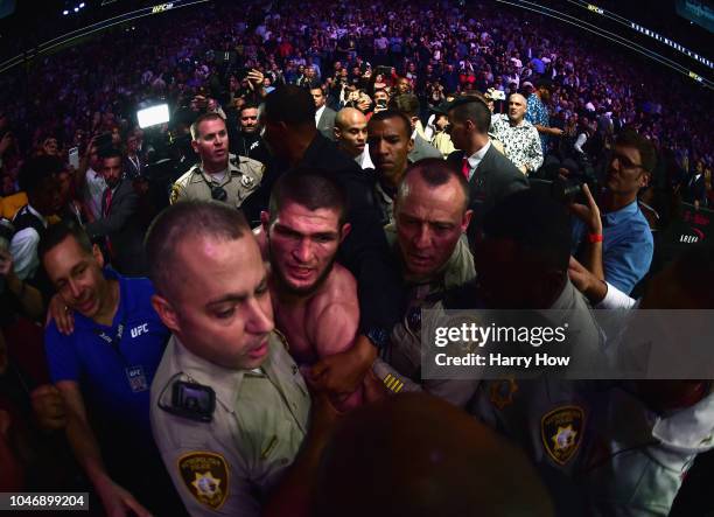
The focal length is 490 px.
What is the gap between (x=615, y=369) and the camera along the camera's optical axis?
49.3 inches

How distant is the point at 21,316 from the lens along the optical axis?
239 cm

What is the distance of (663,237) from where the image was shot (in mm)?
4258

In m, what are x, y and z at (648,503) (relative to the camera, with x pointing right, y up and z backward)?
(0.64, -0.54, -1.08)

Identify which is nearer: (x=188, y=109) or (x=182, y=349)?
(x=182, y=349)

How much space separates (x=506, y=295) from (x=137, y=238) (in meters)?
2.42

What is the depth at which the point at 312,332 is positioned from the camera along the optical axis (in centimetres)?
164

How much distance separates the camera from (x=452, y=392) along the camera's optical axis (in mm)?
1423

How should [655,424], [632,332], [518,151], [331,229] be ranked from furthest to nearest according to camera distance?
[518,151] > [331,229] > [632,332] > [655,424]

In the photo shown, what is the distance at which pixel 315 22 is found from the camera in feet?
50.4

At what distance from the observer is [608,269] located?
239cm

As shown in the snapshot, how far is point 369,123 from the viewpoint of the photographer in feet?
10.8

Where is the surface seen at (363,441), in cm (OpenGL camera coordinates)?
(1, -22, -59)

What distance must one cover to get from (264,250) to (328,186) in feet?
1.14

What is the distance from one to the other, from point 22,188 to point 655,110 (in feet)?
51.4

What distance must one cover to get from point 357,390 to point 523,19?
18.5 m

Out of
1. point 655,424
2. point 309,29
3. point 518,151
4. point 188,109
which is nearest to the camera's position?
point 655,424

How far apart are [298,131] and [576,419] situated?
1717mm

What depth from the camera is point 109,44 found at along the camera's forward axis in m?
13.1

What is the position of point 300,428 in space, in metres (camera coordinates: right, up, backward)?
(-0.16, -0.47, -1.37)

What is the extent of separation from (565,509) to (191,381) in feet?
2.89

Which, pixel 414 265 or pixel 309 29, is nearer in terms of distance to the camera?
pixel 414 265

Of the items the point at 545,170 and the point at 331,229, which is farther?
the point at 545,170
